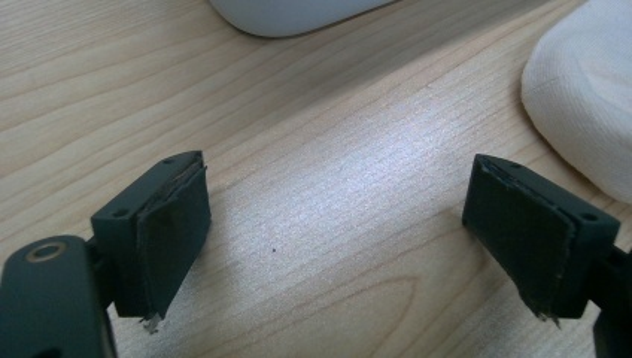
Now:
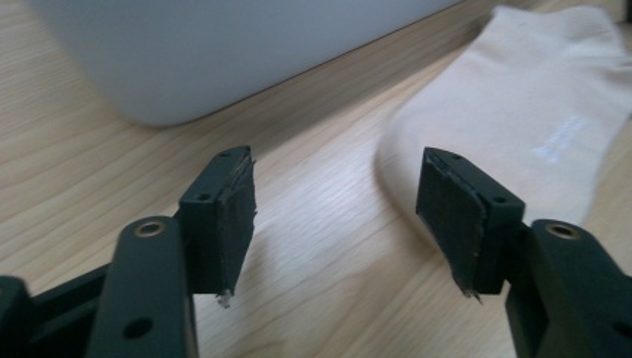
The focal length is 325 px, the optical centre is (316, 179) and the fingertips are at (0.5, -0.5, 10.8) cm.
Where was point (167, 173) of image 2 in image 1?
[268, 92]
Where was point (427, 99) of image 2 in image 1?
[584, 20]
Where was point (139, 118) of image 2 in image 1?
[245, 27]
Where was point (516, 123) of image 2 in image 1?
out of view
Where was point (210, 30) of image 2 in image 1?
out of view
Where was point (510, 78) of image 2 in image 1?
out of view
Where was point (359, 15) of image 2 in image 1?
out of view
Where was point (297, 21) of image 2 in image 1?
out of view
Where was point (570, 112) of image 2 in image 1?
out of view
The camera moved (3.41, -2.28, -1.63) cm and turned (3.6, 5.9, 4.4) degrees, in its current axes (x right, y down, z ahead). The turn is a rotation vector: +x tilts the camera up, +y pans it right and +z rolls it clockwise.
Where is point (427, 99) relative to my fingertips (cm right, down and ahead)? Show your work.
Match in image 1: (584, 20)
Lens distortion: small
With the camera's turn undone = (584, 20) rotated by (-3.6, -5.9, -4.4) degrees = (515, 38)
Disparity in x = 515 − 427 = 88 px
Pixels from centre = 515 − 316 = 199 px
Depth = (focal length × move right − pixels from centre × move ahead) ÷ disparity = (325 × 3.41 − 199 × (-1.63)) ÷ 88 = (1108.25 − (-324.37)) ÷ 88 = 1432.62 ÷ 88 = 16.3 cm
Right of the camera = (x − centre x) × depth ÷ focal length = (427 − 316) × 16.3 ÷ 325 = 5.6 cm
Down from the camera = (y − centre y) × depth ÷ focal length = (99 − 179) × 16.3 ÷ 325 = -4.0 cm
Offset = (right, down, depth) − fingertips = (5.6, -4.0, 16.3) − (0.5, -0.5, 10.8) = (5.1, -3.5, 5.5) cm
Between the fingers? no
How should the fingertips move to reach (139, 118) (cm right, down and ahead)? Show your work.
Match in image 1: (245, 27)
Lens distortion: small
With the camera's turn undone = (245, 27) rotated by (-3.6, -5.9, -4.4) degrees = (201, 54)
Disparity in y = 54 − 118 = -64 px
Pixels from centre = 54 − 179 = -125 px
Depth = (focal length × move down − pixels from centre × move ahead) ÷ disparity = (325 × (-2.28) − (-125) × (-1.63)) ÷ (-64) = (-741 − 203.75) ÷ (-64) = -944.75 ÷ (-64) = 14.8 cm
Right of the camera = (x − centre x) × depth ÷ focal length = (139 − 316) × 14.8 ÷ 325 = -8.1 cm
Down from the camera = (y − centre y) × depth ÷ focal length = (118 − 179) × 14.8 ÷ 325 = -2.8 cm
Offset = (right, down, depth) − fingertips = (-8.1, -2.8, 14.8) − (0.5, -0.5, 10.8) = (-8.6, -2.3, 4.0) cm
Between the fingers? no
